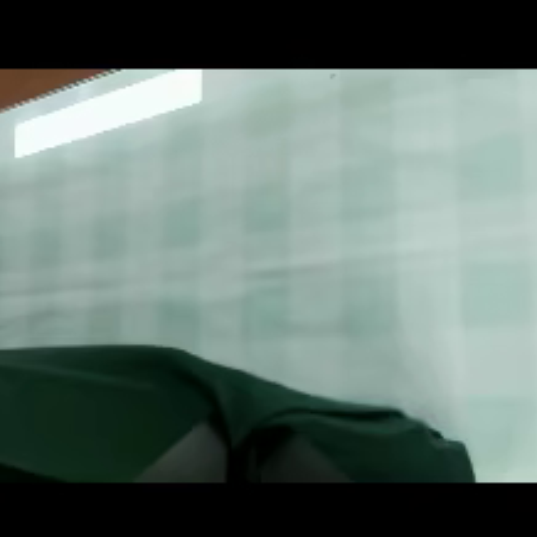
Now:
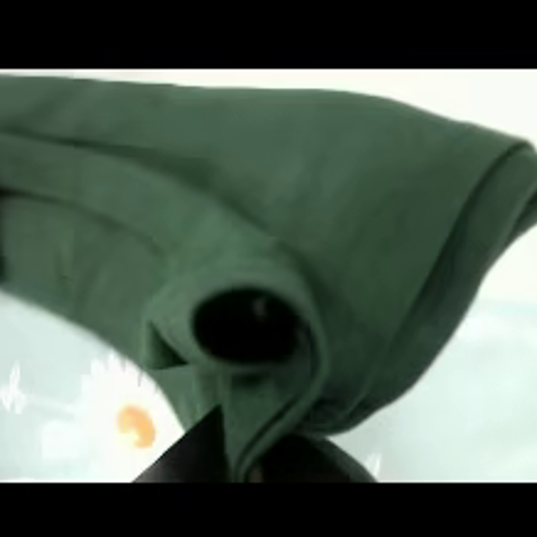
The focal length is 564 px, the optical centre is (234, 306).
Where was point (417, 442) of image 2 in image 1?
out of view
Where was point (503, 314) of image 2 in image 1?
out of view
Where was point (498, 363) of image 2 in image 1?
out of view
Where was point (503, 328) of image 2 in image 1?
out of view
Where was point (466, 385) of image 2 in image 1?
out of view
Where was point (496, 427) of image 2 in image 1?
out of view
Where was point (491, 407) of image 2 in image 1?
out of view
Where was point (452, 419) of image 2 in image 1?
out of view
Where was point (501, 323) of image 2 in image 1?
out of view
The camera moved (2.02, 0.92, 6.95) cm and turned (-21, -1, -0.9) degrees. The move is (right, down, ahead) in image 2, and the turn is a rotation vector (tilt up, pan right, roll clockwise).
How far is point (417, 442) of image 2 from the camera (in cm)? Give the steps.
In image 1: out of view, so can't triangulate
Estimated depth ≈ 33.1 cm
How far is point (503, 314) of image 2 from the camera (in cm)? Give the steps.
In image 1: out of view, so can't triangulate
Estimated depth ≈ 28.9 cm
